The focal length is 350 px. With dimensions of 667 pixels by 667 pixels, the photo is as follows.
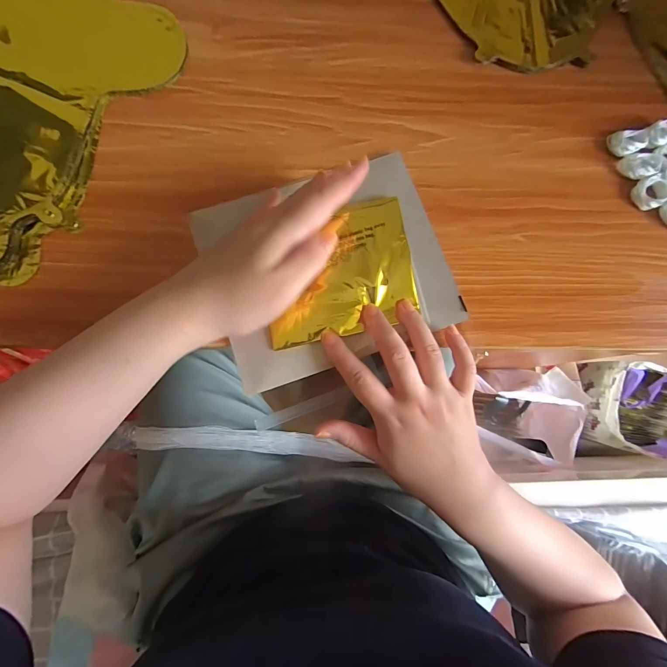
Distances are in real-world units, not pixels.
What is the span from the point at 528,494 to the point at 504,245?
0.485 meters

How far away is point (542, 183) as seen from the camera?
316mm

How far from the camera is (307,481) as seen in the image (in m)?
0.452

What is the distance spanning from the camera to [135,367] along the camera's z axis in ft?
0.726

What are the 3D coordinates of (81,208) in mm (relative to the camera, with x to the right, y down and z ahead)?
(-210, -104, 288)

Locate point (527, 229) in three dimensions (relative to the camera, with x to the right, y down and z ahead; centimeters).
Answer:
(17.4, -9.3, 31.0)

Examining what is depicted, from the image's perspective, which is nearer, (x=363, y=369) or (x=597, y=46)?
(x=363, y=369)

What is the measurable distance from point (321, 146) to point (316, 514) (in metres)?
0.402

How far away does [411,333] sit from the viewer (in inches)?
10.94

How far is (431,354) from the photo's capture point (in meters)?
0.267

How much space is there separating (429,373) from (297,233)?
14.2cm

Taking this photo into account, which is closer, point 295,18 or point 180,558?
point 295,18

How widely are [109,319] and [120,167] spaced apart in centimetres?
14.7

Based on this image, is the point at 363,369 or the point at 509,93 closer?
the point at 363,369

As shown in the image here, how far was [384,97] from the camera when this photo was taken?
0.324 meters

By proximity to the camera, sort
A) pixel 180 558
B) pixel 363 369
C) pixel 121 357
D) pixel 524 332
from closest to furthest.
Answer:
pixel 121 357 → pixel 363 369 → pixel 524 332 → pixel 180 558

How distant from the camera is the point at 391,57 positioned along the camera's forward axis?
327mm

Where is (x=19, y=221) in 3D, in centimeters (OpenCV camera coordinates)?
(-25.0, -8.9, 27.5)

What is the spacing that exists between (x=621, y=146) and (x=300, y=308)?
33.7 centimetres

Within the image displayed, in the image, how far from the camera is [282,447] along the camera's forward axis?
0.484 m

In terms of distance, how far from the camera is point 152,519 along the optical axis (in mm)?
427

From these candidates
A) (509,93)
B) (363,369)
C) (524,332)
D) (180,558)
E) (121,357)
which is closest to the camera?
(121,357)

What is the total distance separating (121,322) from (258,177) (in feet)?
0.564
